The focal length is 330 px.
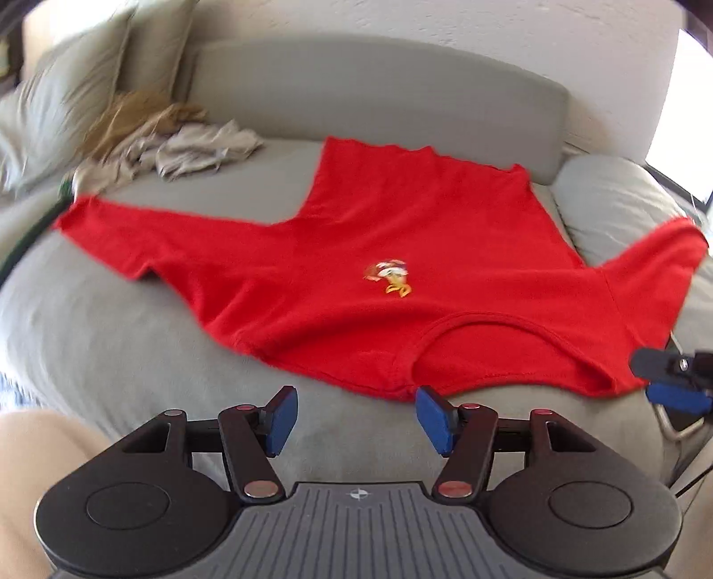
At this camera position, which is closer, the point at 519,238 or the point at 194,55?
the point at 519,238

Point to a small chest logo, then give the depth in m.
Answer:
(390, 276), 0.279 m

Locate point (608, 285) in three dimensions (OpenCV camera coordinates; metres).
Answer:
(0.281, -0.030, 0.297)

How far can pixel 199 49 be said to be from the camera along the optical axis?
0.559 metres

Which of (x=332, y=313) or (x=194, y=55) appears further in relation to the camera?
(x=194, y=55)

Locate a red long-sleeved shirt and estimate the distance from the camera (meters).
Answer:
[357, 223], 0.358 meters

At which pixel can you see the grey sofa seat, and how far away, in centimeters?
[112, 334], 19.9 centimeters

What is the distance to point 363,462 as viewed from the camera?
0.166m

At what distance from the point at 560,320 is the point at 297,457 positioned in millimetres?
243

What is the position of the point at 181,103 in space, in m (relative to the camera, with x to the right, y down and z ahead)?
(-0.448, -0.521, 0.613)

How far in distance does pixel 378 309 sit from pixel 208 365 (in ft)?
0.409

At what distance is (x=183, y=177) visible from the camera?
0.437 meters

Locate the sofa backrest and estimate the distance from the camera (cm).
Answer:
[357, 89], 56.7 cm

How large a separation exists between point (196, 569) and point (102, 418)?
0.627 ft

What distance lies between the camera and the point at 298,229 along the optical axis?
312mm

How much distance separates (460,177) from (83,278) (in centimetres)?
54.4

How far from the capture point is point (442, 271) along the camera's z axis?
29.7cm

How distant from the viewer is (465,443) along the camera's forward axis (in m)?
0.078

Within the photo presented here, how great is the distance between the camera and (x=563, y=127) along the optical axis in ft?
1.770

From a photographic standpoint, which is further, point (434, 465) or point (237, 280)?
point (237, 280)

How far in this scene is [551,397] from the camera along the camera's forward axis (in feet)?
0.661
